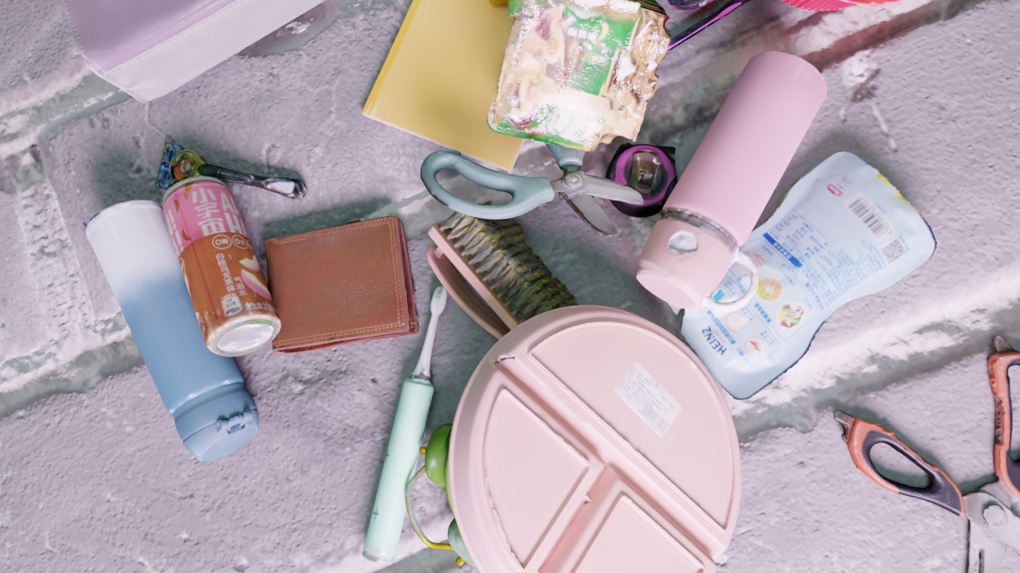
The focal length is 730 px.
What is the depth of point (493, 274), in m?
0.545
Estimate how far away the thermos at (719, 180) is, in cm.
54.3
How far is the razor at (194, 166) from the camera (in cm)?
63.8
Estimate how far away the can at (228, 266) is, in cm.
59.3
